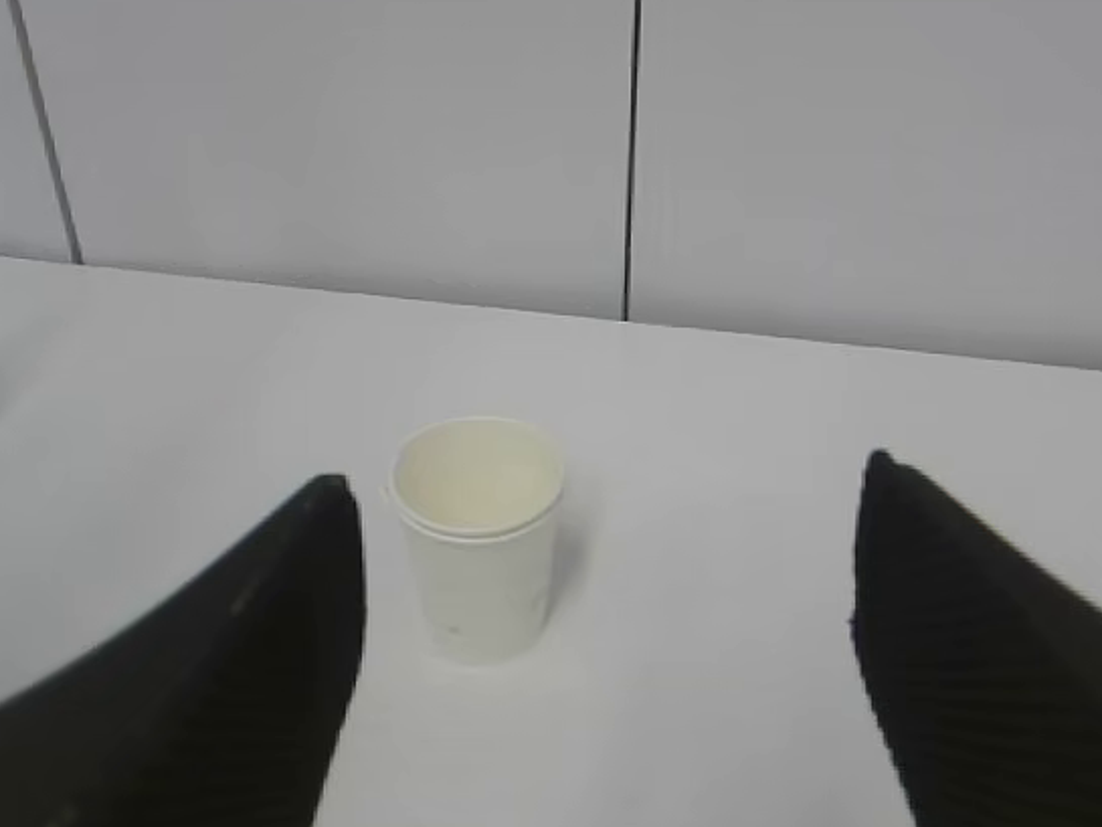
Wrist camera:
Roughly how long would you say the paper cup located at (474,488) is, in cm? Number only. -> 10
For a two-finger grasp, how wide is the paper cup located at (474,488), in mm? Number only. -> 61
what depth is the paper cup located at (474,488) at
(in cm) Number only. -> 45
